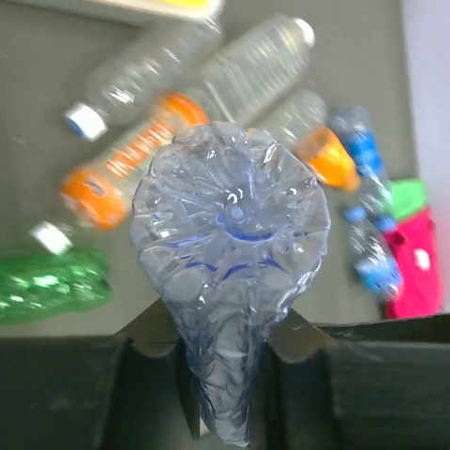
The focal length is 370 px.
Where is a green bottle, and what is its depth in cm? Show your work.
Pixel: (8, 291)
Endpoints: (18, 256), (25, 322)
Size in pixels = √((25 - 18)² + (322 - 256)²) = 66 px
True size ≈ 5.9 cm
Distance from the camera = focal length · true size / size in pixels = 370 · 5.9 / 66 = 33.1 cm
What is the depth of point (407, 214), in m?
0.720
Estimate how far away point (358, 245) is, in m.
0.627
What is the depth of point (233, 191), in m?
0.095
